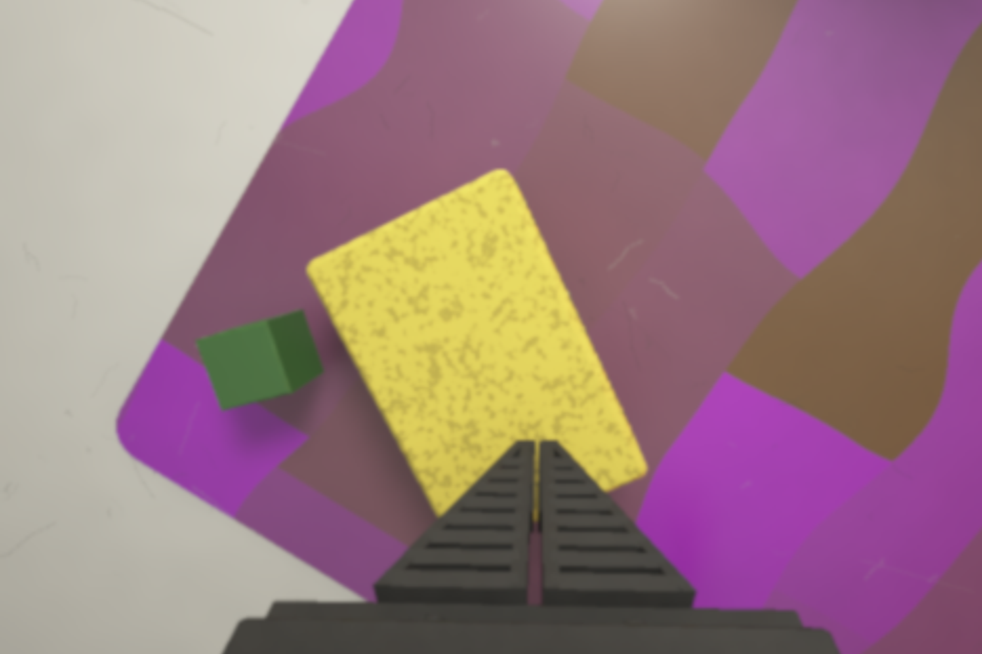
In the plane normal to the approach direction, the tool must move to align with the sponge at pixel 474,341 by 1.8 centimeters left and 2.5 centimeters up.
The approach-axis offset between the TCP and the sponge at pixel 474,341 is 1.5 centimeters.
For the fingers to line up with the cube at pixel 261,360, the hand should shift 8.4 centimeters left.
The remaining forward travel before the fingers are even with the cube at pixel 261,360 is 2.1 centimeters.
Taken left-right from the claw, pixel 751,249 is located 7.1 centimeters right.
